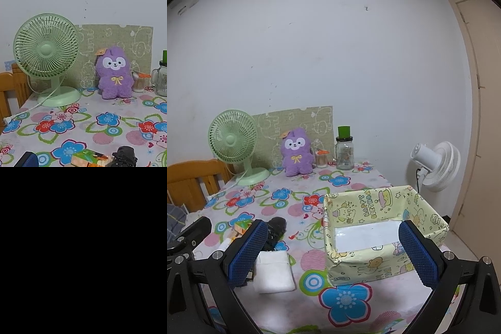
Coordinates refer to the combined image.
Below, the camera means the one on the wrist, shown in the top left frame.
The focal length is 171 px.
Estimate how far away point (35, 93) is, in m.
0.718
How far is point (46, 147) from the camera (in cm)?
39.0
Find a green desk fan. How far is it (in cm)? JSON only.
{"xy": [48, 60], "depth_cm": 49.0}
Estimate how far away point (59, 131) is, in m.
0.462
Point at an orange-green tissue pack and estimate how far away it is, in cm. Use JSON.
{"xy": [91, 160], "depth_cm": 30.8}
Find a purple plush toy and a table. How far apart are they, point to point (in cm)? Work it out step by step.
Purple plush toy: pixel (114, 74), depth ≈ 64.6 cm
Table: pixel (106, 129), depth ≈ 46.7 cm
Gap in the image plane ≈ 18.7 cm
Depth gap = 64.6 − 46.7 = 17.9 cm
Straight-line distance = √(gap in the image plane² + depth gap²) = √(18.7² + 17.9²) = 25.9 cm
